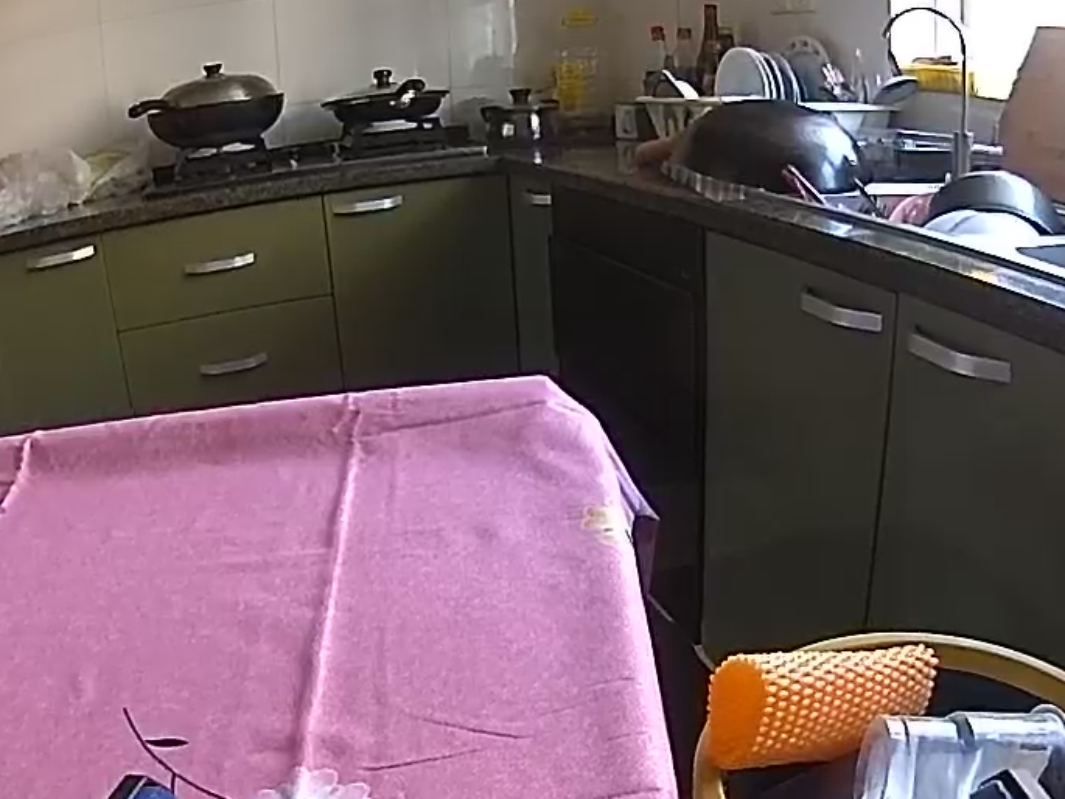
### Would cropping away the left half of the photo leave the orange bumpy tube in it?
yes

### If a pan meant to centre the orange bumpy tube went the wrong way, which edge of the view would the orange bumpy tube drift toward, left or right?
right

